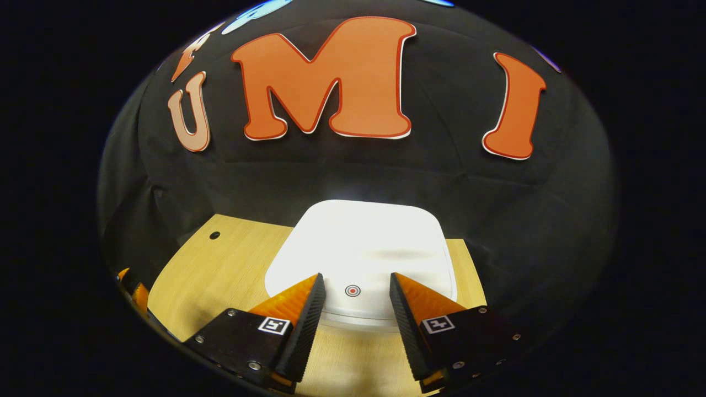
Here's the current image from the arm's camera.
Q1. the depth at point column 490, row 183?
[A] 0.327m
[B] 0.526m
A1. A

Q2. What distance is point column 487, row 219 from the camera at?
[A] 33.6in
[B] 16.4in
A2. B

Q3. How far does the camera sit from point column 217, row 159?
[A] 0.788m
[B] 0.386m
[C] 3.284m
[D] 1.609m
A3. B

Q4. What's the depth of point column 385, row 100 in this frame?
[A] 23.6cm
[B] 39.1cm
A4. A

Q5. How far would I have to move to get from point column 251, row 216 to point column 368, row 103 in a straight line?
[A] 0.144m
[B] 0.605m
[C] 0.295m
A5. B

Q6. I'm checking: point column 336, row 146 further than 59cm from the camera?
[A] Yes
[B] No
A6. B

